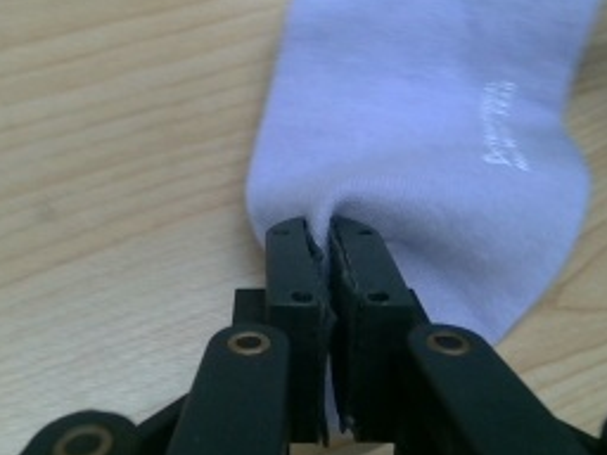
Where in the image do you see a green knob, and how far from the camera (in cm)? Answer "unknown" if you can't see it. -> unknown
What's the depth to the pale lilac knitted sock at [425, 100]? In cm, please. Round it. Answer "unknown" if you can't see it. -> 15 centimetres.
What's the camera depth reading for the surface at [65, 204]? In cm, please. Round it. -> 13 centimetres.
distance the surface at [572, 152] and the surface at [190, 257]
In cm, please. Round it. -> 11 centimetres.
